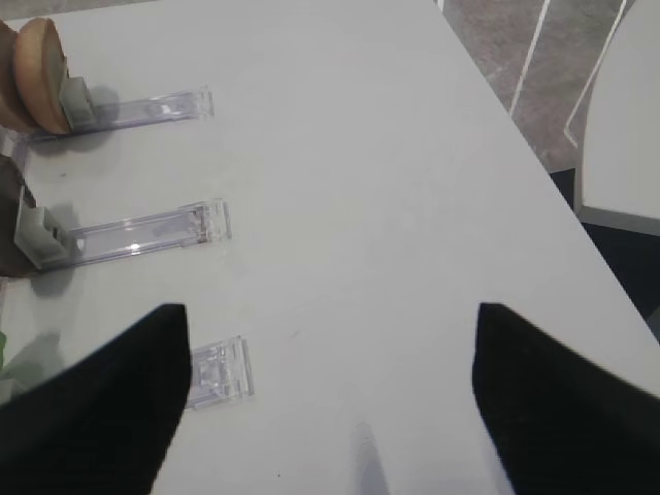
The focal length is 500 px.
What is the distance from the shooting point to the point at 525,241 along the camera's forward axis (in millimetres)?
390

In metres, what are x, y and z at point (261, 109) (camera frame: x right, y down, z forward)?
(-0.069, -0.118, 0.488)

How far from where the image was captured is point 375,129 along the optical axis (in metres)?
0.470

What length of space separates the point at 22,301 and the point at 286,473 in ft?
0.736

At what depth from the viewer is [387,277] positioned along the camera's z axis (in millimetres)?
373

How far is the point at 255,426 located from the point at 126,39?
1.477 feet

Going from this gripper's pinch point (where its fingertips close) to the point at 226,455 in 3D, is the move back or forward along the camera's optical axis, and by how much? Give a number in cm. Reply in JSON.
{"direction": "forward", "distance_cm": 17.7}

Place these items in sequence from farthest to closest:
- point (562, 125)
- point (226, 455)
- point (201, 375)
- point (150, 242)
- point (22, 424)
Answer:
point (562, 125)
point (150, 242)
point (201, 375)
point (226, 455)
point (22, 424)

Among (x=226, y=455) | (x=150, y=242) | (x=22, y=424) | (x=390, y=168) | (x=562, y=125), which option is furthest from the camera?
(x=562, y=125)

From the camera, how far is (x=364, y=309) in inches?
14.06

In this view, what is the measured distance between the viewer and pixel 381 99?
0.495 m

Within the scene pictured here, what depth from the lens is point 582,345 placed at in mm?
340

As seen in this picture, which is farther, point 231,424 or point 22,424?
point 231,424

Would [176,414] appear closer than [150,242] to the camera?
Yes

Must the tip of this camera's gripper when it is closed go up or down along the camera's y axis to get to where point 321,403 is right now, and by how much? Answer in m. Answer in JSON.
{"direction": "down", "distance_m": 0.083}

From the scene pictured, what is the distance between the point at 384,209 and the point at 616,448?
1.145 ft

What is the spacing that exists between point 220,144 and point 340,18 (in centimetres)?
23.5

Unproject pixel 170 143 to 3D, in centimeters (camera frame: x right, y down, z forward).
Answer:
(-14.8, -8.0, 46.0)

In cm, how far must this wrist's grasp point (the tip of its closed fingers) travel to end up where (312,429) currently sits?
20.9

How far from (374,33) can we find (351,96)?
0.110m

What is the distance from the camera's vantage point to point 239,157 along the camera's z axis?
1.474ft

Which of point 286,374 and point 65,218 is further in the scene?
point 65,218

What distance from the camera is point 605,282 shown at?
36.8 cm

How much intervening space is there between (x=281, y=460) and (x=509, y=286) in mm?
198

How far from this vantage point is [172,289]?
367 mm

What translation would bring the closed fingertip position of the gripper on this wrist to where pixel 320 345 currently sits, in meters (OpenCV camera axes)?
(-0.008, 0.052, 0.219)

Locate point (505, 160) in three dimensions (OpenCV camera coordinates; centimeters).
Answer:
(15.1, -6.2, 44.1)
